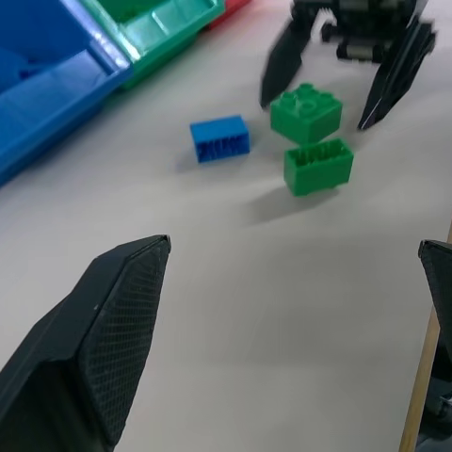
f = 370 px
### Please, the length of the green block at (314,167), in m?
0.035 metres

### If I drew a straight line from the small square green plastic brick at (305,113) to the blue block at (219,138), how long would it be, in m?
0.051 metres

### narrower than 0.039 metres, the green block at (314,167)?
Yes

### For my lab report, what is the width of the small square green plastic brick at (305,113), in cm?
4.2 centimetres

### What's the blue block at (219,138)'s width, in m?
0.031 metres

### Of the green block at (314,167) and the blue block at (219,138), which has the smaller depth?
The green block

